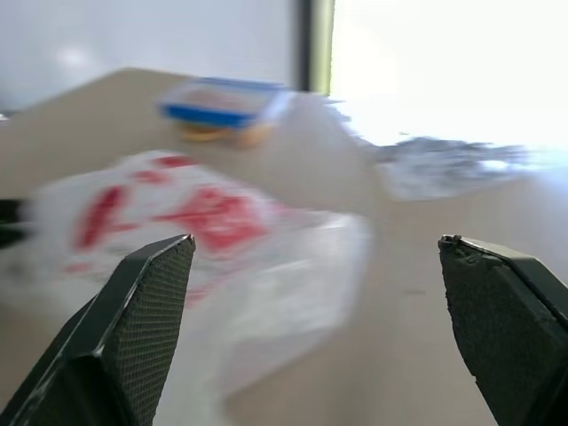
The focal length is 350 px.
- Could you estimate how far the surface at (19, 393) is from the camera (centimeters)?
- 5.4 cm
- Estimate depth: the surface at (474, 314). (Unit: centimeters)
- 8.2 cm
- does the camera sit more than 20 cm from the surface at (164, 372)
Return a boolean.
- false
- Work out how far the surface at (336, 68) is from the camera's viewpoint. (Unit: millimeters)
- 1027 mm
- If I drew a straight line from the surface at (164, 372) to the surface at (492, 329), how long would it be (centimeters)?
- 7.3 cm
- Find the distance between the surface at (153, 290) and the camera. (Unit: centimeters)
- 7.4 cm
